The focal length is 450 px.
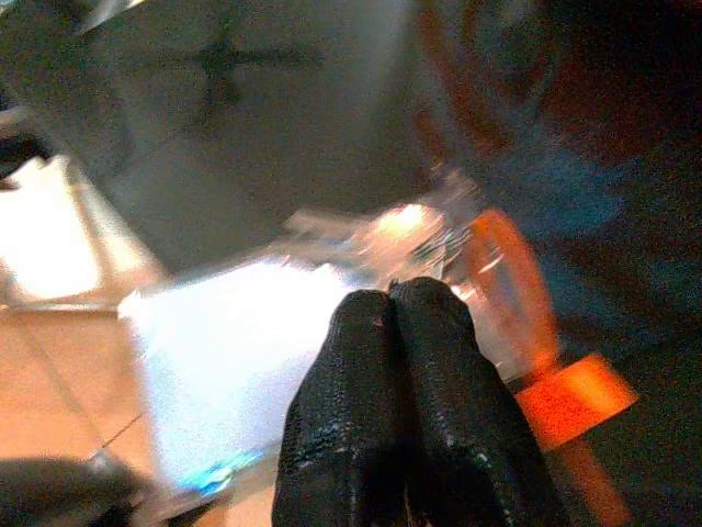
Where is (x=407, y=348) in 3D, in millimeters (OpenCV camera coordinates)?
(9, 15, 74)

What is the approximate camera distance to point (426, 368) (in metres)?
0.07

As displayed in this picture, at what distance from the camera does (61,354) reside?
893 mm

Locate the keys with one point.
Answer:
(406,235)

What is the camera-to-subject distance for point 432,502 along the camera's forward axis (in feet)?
0.19

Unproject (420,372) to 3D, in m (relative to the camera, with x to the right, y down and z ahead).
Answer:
(0.011, 0.017, 0.068)

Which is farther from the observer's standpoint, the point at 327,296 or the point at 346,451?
the point at 327,296

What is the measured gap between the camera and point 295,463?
0.06 m

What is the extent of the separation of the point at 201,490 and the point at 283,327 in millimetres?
41

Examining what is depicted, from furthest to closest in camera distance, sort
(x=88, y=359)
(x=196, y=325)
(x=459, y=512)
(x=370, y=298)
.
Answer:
(x=88, y=359) > (x=196, y=325) > (x=370, y=298) > (x=459, y=512)

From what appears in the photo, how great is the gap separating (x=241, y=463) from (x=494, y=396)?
0.06m

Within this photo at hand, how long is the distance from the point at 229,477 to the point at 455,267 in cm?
7.9

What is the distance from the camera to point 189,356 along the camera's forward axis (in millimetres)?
115

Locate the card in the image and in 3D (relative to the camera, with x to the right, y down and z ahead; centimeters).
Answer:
[231,351], at (-3.1, 2.4, 11.5)

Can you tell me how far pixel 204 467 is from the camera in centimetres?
9.8

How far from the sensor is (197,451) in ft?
0.33

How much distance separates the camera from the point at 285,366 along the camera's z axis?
4.40 inches
